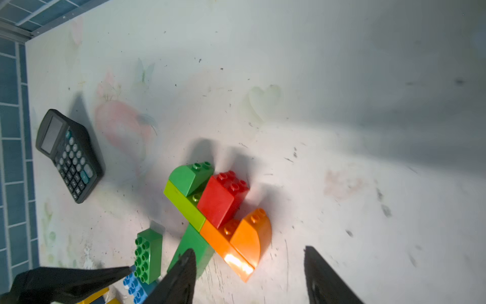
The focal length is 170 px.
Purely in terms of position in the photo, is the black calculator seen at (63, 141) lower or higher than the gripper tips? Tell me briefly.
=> The black calculator seen at (63, 141) is higher in the photo.
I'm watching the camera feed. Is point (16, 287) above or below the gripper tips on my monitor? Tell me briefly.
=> In the shot, point (16, 287) is below the gripper tips.
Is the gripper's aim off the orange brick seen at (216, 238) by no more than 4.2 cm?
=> Nope
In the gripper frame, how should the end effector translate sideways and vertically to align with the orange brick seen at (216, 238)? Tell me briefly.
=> Go 2.9 cm to the left and 5.2 cm down.
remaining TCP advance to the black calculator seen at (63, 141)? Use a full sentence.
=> Ignoring sideways offset, the black calculator seen at (63, 141) is ahead of the fingertips along the tool axis by 25.2 cm.
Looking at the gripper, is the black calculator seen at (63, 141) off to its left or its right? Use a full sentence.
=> Aligning the TCP with the black calculator seen at (63, 141) requires a shift to the left.
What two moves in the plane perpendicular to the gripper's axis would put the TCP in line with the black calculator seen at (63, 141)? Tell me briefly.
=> It's 36.7 cm to the left and 3.8 cm down.
